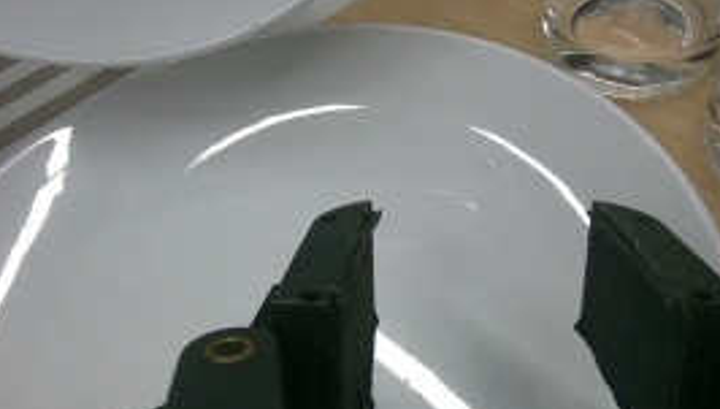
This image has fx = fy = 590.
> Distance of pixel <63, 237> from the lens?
0.178 m
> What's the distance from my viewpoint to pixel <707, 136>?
0.174 m
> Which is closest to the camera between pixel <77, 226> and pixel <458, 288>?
Pixel <458, 288>
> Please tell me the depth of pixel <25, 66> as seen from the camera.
0.257 m
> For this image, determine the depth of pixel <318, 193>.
0.182 m
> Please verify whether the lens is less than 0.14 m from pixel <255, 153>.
No
